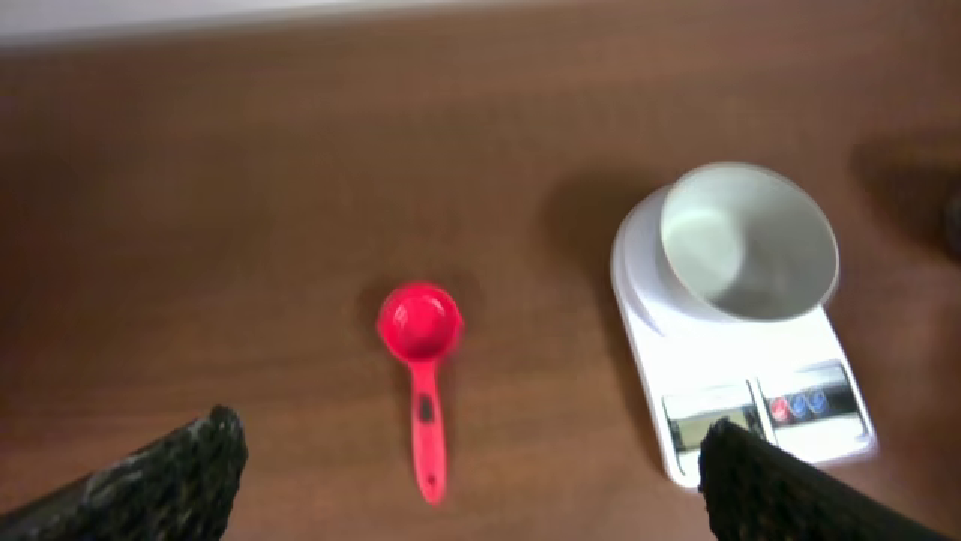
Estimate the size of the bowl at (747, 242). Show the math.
Physical span ≈ 11.2 cm
Edge pixels: (749, 166), (749, 319)
Span in pixels = 319 - 166 = 153 px
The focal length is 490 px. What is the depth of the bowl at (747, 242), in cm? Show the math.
Depth = focal length * physical span / span in pixels = 490 * 11.2 / 153 = 35.9 cm
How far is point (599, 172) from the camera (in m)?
0.47
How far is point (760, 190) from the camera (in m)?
0.36
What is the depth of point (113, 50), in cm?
52.8
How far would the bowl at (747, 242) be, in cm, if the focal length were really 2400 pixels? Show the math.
Depth = focal length * physical span / span in pixels = 2400 * 11.2 / 153 = 175.7 cm
